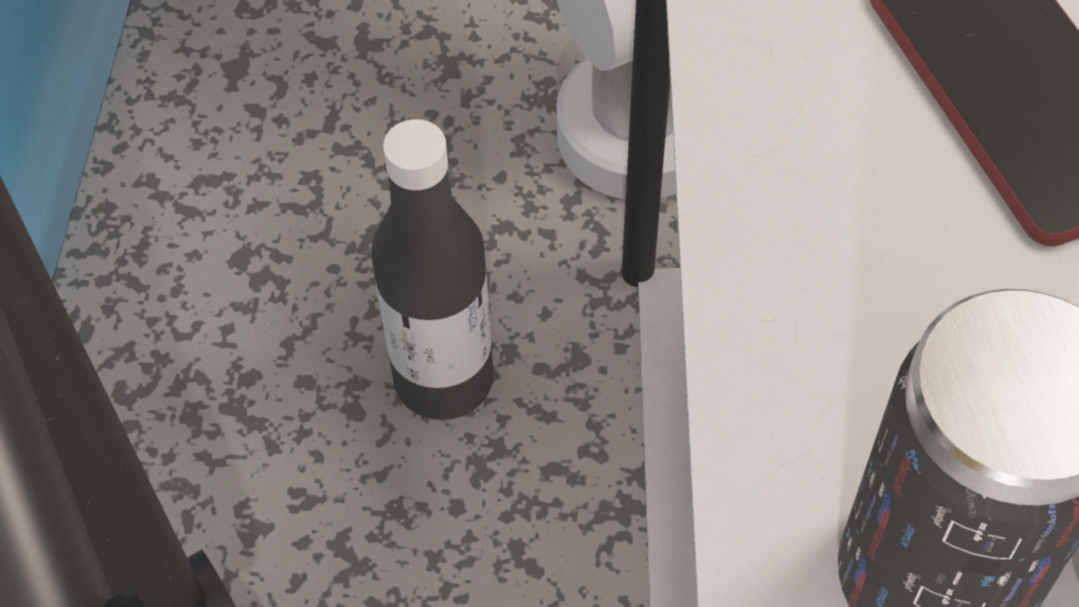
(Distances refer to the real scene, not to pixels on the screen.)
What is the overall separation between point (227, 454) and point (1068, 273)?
1.685 ft

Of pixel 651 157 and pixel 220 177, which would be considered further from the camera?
pixel 220 177

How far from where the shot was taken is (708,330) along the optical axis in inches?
26.83

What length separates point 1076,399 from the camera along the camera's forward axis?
0.50 meters

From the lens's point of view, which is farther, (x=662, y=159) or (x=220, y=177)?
(x=220, y=177)

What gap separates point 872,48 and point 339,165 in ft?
1.49

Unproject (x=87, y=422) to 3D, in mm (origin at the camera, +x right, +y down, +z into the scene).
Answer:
(-174, 46, 665)

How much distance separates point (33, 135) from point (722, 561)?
0.64 meters

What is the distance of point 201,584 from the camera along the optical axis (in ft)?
2.75

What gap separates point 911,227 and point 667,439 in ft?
1.07

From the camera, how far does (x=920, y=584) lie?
1.823 ft

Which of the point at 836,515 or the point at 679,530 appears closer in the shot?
the point at 836,515

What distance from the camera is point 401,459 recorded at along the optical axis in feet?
3.30

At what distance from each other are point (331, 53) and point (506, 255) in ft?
0.66

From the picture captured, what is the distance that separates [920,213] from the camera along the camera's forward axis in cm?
70.9

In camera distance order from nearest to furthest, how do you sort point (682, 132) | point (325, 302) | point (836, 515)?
point (836, 515) → point (682, 132) → point (325, 302)

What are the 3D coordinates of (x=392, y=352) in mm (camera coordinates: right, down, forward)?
(-83, 28, 976)

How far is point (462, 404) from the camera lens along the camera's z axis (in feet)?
3.30

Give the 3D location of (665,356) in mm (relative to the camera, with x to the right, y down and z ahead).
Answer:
(75, 31, 1032)

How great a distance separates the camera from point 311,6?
1.18 metres

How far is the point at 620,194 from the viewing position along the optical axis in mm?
1089

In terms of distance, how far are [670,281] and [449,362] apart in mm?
170

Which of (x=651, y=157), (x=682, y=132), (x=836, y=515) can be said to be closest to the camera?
(x=836, y=515)
